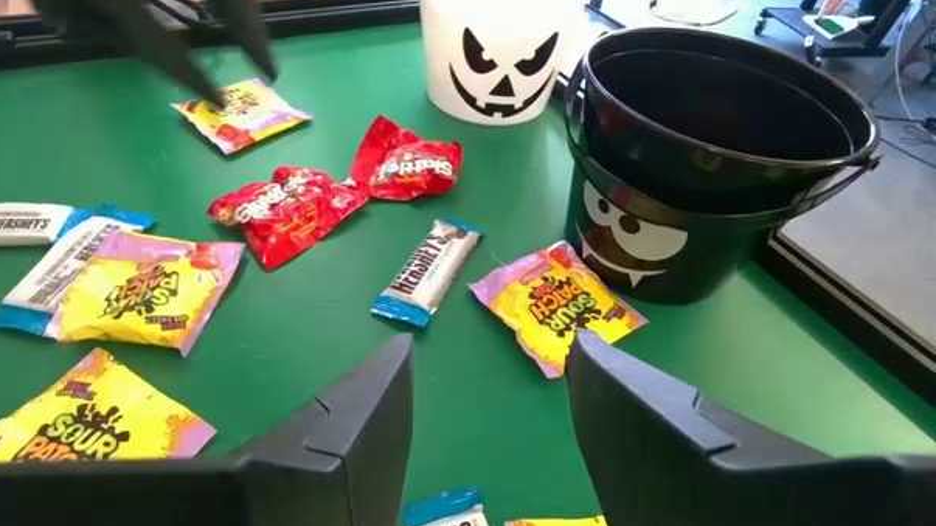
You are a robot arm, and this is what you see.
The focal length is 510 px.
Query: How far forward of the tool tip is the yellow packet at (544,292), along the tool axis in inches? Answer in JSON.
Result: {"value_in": 7}
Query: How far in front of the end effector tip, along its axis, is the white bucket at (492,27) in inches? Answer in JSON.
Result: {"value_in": 12}
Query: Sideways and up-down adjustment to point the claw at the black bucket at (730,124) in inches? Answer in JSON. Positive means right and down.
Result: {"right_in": 7, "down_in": -1}
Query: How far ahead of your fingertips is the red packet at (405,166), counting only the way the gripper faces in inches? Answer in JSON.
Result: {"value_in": 11}
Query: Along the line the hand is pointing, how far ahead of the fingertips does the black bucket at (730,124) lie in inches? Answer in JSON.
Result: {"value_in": 10}
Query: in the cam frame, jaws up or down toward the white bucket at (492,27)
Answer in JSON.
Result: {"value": "up"}
